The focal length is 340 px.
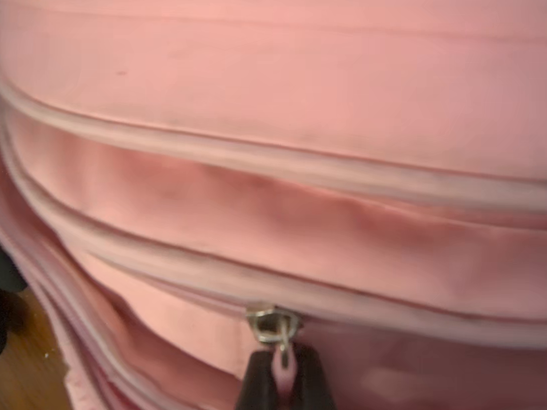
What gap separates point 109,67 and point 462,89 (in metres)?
0.084

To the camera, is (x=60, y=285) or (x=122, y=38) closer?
(x=122, y=38)

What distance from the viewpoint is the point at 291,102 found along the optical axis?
74 mm

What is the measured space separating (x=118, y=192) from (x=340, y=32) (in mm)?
68

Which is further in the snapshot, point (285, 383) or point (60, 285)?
point (60, 285)

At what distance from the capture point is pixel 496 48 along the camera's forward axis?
0.225ft

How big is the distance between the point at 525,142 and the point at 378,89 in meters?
0.030

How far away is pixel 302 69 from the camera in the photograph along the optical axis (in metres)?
0.074

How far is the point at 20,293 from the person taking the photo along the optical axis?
0.764 ft

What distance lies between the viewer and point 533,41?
0.068 meters

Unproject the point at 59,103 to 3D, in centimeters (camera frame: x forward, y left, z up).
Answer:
(8.7, 5.9, 2.6)

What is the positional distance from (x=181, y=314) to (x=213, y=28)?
0.082 m

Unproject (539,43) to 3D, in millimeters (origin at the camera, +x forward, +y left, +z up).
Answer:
(68, -53, 30)

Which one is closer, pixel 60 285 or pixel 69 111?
pixel 69 111

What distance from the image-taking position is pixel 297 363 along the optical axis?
0.093 metres

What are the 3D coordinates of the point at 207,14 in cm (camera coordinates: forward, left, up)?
(8.1, 1.7, 4.5)

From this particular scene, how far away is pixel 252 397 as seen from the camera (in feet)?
0.262

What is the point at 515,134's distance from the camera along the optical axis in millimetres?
68

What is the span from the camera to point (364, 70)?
7.1 centimetres

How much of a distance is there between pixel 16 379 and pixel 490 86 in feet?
0.974
